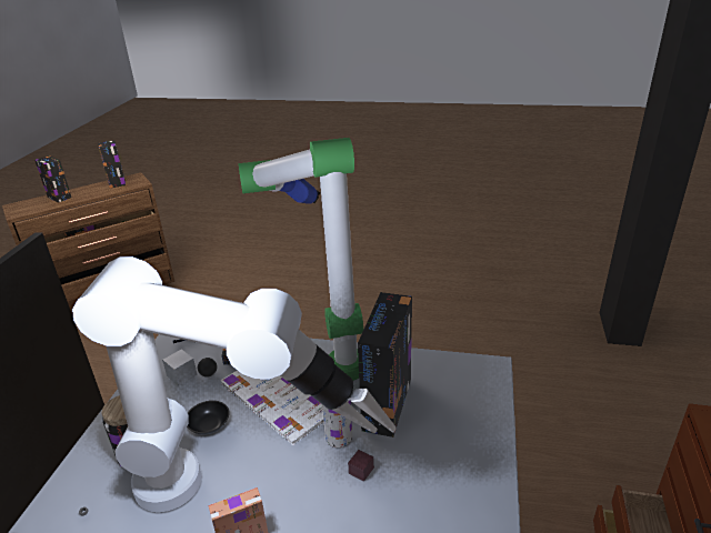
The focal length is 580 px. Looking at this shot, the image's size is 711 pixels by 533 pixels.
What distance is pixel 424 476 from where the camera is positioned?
1056mm

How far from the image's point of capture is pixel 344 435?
1.103m

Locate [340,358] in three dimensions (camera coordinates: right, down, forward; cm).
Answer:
(-3.2, 19.8, 126.2)

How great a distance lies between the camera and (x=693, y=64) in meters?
1.783

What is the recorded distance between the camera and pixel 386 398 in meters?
1.086

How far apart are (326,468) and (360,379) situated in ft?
0.580

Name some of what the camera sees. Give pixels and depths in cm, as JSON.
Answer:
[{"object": "block", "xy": [361, 465], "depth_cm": 104.4}, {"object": "box", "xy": [387, 356], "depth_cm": 103.3}, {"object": "bowl", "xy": [208, 416], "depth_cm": 119.6}, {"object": "cube", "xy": [180, 366], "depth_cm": 126.7}]

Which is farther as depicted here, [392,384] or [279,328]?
[392,384]

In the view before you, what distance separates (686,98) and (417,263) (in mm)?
1428

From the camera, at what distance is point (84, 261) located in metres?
2.564

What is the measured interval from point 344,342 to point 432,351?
23.4 centimetres

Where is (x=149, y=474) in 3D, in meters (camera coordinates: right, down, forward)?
(-0.344, 0.347, 0.973)

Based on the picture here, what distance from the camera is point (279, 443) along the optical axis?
1.134 meters

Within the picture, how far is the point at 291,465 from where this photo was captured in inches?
42.83

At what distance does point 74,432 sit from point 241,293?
1.254 m

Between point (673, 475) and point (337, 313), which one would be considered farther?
point (673, 475)

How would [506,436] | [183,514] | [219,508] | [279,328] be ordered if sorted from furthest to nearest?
[506,436]
[183,514]
[219,508]
[279,328]

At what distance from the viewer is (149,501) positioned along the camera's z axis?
3.269 feet
